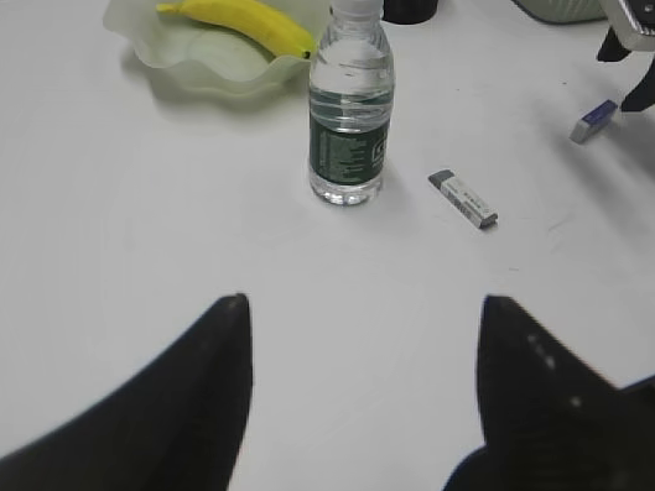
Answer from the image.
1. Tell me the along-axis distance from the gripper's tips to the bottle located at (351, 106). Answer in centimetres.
about 28.9cm
